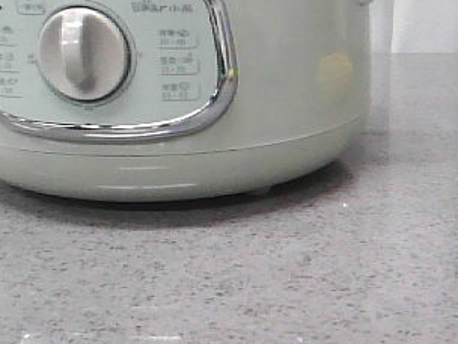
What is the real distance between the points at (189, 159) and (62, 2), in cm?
8.5
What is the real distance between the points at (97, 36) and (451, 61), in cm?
59.1
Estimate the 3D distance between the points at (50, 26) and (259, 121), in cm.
10.0
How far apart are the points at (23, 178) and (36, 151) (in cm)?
2.3
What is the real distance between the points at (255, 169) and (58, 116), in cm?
9.4
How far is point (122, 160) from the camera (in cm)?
34.1
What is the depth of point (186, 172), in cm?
34.9
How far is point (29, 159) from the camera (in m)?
0.35
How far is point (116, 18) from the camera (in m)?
0.32
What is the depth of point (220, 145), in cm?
34.9
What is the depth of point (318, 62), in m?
0.37
